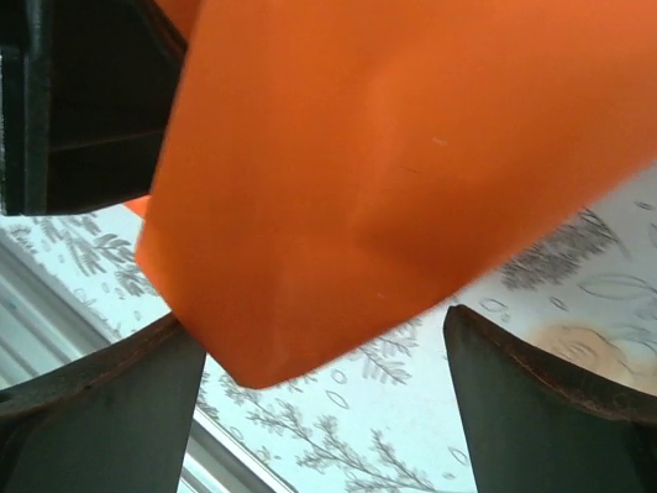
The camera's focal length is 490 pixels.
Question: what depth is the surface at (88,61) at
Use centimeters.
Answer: Close to 12.3 cm.

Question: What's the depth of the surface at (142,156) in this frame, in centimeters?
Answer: It's roughly 15.5 cm from the lens.

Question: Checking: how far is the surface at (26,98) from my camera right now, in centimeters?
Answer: About 11.2 cm from the camera.

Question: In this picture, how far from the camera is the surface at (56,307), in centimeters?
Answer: Close to 28.5 cm.

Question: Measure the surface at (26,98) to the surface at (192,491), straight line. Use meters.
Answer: Around 0.233 m, point to point.

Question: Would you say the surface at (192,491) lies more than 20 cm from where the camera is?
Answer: Yes

